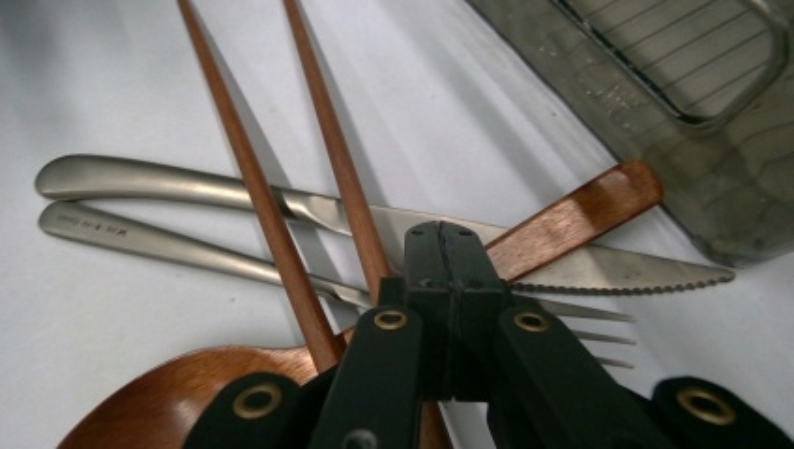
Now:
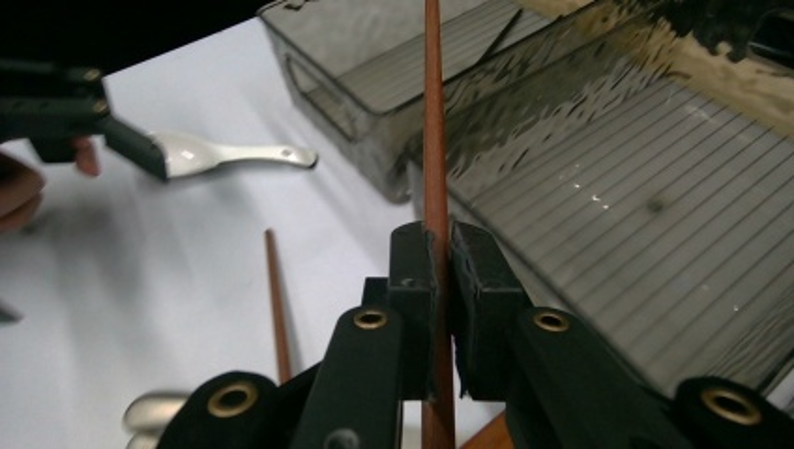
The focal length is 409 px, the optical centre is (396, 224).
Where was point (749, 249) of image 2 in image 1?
out of view
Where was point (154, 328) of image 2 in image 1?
[83, 87]
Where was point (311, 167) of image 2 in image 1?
out of view
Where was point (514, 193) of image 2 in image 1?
out of view
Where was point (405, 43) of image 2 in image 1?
out of view
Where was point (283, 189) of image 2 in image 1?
out of view
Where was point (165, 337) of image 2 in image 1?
[97, 98]
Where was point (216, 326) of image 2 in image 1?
[165, 87]
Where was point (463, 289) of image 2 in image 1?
on the gripper
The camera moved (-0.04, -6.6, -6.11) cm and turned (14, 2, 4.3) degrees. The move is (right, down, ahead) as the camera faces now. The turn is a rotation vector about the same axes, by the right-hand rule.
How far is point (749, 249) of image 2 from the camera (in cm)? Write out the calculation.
Match in image 1: out of view, so can't triangulate
Estimated depth ≈ 22.5 cm
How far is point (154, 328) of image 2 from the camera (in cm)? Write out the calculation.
Match in image 1: (83, 87)
Lens distortion: small
Without the rotation = (83, 87) rotated by (-14, -2, -4.3) degrees = (68, 213)
Shift in y = 213 - 328 = -115 px
Pixels from centre = 213 - 224 = -11 px
Depth = (focal length · move down - pixels from centre · move ahead) / shift = (409 · (-6.6) - (-11) · (-6.11)) / (-115) = (-2699.4 - 67.21) / (-115) = -2766.61 / (-115) = 24.1 cm
